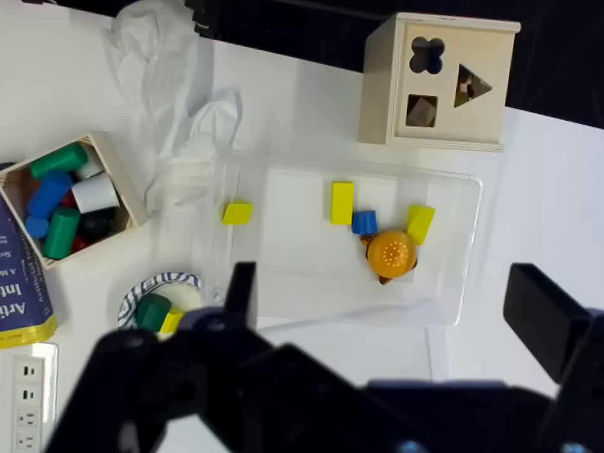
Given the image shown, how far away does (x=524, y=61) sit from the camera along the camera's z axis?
1.468 metres

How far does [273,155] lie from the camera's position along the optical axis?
25.00 inches

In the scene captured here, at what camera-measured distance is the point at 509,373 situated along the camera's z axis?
750 mm

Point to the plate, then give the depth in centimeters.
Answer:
(170,278), 64.0 centimeters

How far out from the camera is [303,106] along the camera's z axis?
2.057 feet

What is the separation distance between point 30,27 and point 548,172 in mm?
731

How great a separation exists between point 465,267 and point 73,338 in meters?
0.587

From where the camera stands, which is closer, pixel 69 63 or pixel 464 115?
pixel 464 115

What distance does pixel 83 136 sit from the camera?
54.4 centimetres

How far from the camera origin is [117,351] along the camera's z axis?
102 mm

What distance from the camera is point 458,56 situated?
52.1 centimetres

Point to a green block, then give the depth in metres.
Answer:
(151, 312), 0.613 metres

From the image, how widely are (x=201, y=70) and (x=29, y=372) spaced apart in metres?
0.495

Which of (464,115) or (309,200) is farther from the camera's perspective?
(309,200)

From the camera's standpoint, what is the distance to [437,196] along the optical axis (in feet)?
2.209

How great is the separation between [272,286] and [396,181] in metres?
0.235

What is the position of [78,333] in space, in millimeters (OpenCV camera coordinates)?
(-322, 154, 659)

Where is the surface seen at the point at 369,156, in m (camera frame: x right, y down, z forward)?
(0.094, -0.099, 0.651)

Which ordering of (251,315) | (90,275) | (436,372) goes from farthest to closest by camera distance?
(436,372) > (90,275) > (251,315)

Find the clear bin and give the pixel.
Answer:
(296,258)
